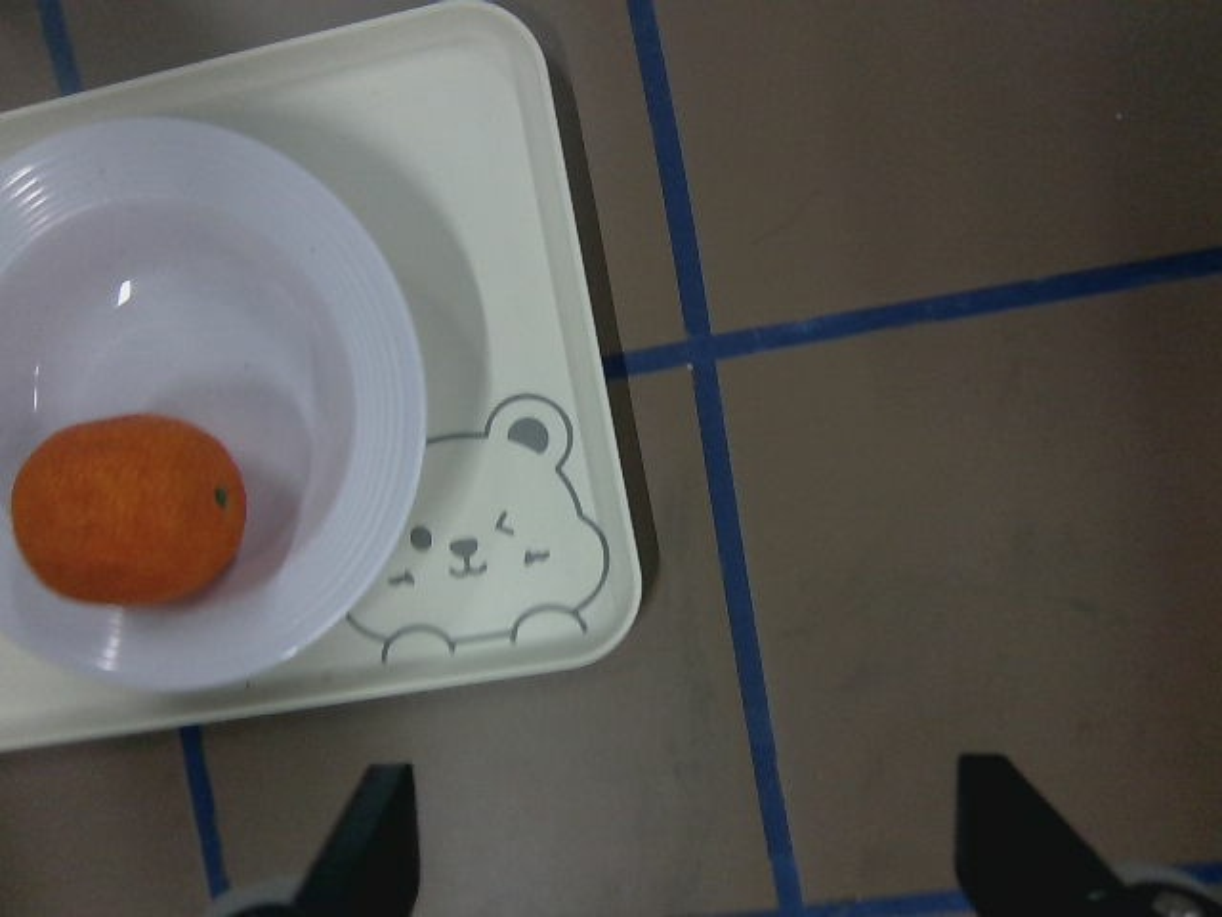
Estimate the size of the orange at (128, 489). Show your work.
True size ≈ 6.9 cm
Opposite edges: (128, 415), (128, 604)
Size in the image = 604 − 415 = 189 px
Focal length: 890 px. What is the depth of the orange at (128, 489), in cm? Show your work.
Depth = focal length × true size / size in the image = 890 × 6.9 / 189 = 32.5 cm
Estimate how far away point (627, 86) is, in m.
0.343
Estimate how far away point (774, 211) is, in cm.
34.2
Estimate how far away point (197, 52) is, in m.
0.358
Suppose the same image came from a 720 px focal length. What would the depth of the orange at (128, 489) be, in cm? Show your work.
Depth = focal length × true size / size in the image = 720 × 6.9 / 189 = 26.3 cm
